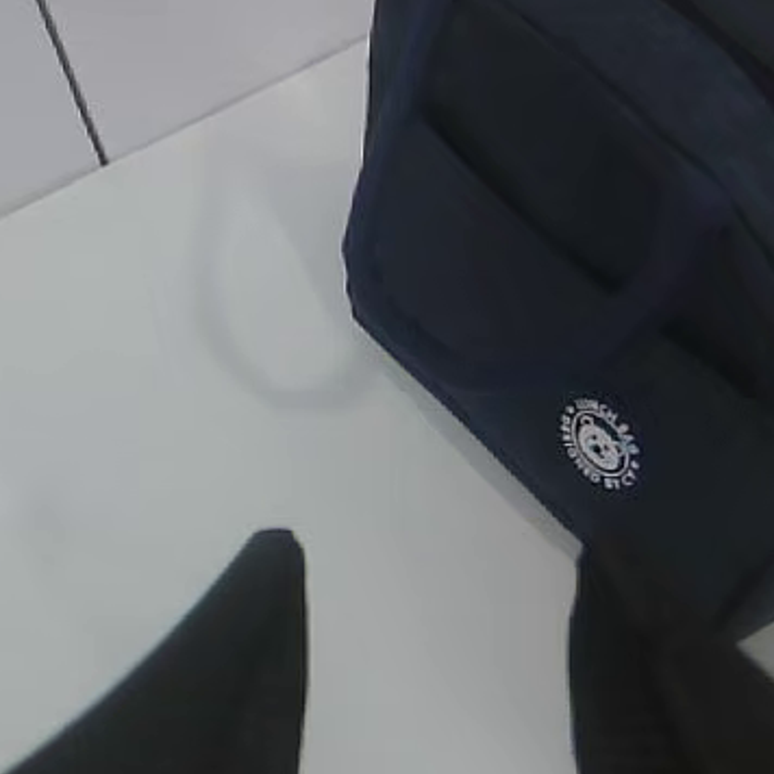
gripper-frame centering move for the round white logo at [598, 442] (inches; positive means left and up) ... [-2.3, -3.8]
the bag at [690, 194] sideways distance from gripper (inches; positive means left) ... -2.8
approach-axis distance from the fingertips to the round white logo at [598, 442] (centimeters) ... 23.2
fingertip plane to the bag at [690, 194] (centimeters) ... 18.9
